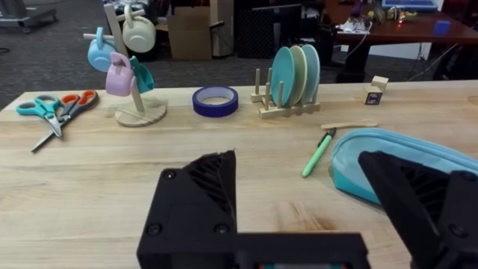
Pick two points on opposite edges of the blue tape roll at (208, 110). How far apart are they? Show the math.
Real span ≈ 9.2 cm
Edge pixels: (193, 101), (237, 101)
Span in the image = 237 - 193 = 44 px
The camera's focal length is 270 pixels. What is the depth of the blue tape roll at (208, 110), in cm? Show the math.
Distance = focal length × real span / span in the image = 270 × 9.2 / 44 = 56.5 cm
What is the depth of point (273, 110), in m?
0.537
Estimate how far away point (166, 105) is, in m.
0.589
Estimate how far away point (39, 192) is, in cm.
39.4
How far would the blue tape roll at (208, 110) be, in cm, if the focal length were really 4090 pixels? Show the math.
Distance = focal length × real span / span in the image = 4090 × 9.2 / 44 = 855.2 cm
